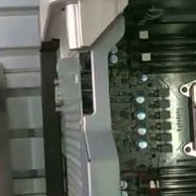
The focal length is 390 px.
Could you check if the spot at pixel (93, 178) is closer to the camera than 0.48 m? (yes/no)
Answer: yes
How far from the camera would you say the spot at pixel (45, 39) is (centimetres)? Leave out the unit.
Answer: 32.0
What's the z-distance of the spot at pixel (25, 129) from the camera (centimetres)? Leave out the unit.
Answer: 37.4
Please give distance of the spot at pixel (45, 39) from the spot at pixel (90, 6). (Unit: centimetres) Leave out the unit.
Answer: 10.6
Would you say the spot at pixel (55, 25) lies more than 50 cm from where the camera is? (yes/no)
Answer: no
